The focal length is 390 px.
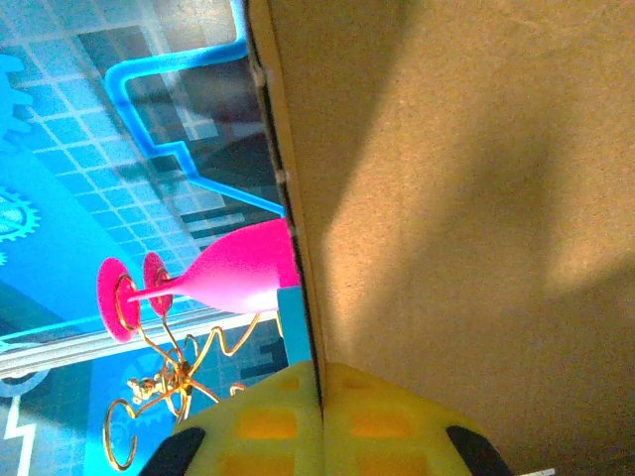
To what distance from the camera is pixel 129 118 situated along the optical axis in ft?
1.325

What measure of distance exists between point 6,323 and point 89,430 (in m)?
0.248

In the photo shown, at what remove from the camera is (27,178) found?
0.441 m

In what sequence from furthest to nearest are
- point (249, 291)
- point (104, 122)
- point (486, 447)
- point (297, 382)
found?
point (104, 122), point (249, 291), point (297, 382), point (486, 447)

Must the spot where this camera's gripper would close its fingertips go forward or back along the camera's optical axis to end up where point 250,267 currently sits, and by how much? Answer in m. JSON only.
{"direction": "forward", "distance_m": 0.229}

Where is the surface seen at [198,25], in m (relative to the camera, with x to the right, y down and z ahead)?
(-0.106, -0.191, 0.339)

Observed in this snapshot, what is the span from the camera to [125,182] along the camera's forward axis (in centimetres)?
47.8

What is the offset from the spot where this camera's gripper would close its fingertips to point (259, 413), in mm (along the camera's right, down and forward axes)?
(-12, -4, -23)

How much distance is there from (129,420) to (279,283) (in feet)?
1.994

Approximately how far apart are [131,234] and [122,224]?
0.026 metres

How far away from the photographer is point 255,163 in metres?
0.494

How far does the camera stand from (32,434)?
723mm

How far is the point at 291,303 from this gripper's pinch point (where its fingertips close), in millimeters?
195

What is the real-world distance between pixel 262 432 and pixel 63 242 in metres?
0.598

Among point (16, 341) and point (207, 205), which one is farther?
point (16, 341)

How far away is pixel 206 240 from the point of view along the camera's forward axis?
2.009 feet

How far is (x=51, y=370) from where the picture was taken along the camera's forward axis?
785 mm

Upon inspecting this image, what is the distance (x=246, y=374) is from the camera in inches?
30.07

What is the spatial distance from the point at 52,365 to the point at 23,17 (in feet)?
2.323

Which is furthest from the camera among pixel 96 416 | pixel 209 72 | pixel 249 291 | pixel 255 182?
pixel 96 416

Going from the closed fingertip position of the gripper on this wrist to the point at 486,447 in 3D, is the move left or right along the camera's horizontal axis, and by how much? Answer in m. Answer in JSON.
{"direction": "right", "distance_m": 0.024}

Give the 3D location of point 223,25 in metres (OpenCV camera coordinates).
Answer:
(-0.085, -0.193, 0.343)

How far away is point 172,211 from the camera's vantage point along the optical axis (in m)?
0.540

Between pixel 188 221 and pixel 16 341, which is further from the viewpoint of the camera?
pixel 16 341

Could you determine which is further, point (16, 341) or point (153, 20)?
point (16, 341)

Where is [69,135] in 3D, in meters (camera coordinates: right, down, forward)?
(-0.263, -0.113, 0.407)

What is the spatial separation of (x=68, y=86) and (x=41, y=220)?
0.730 feet
